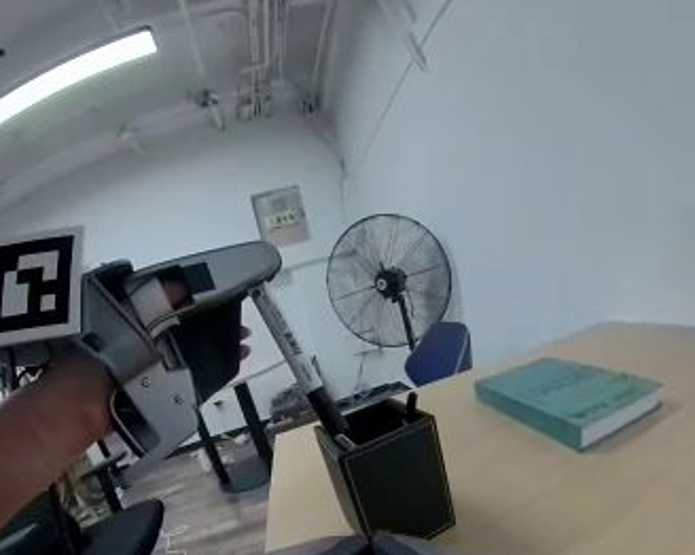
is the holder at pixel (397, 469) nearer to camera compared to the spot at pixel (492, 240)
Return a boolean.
true

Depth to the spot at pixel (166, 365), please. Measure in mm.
205

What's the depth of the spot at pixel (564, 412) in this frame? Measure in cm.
31.1

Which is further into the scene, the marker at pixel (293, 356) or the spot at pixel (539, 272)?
spot at pixel (539, 272)

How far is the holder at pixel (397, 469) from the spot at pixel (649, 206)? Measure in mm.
926

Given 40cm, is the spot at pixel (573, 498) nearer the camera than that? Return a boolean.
true

